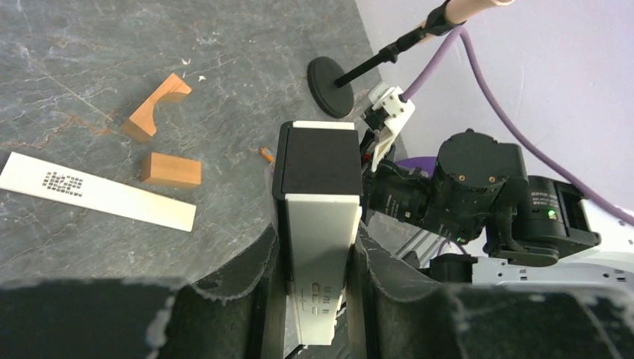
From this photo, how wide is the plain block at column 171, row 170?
It's about 0.030 metres across.
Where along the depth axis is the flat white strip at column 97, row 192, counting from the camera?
It's roughly 0.277 metres from the lens.
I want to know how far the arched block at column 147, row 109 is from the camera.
The camera is 0.304 metres from the arched block at column 147, row 109.
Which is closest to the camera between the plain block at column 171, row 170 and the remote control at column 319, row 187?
Closer: the remote control
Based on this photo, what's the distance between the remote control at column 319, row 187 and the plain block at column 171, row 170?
About 0.267 metres apart.
